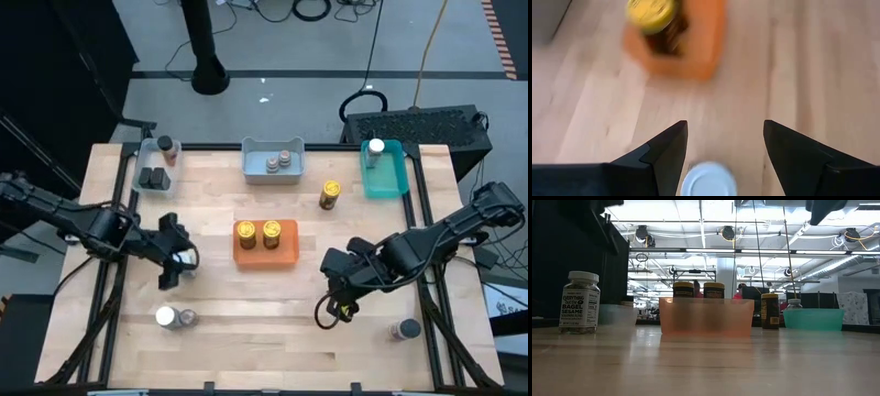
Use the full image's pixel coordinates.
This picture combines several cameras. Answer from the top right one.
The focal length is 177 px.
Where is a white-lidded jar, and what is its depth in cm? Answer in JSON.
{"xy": [708, 179], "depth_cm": 13.9}
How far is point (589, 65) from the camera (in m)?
0.28
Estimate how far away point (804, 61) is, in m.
0.30
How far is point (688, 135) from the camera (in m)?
0.25
